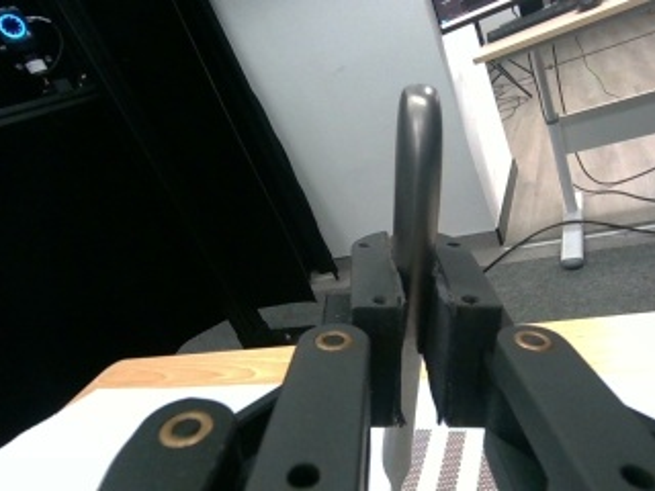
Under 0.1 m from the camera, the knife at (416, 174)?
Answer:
yes
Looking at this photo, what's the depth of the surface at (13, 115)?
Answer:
about 1.24 m
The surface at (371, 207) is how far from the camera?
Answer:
about 1.91 m
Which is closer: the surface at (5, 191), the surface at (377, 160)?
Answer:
the surface at (5, 191)
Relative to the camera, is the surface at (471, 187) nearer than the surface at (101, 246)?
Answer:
no
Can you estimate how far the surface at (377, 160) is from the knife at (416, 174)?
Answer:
about 1.75 m
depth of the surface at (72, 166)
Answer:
about 1.40 m
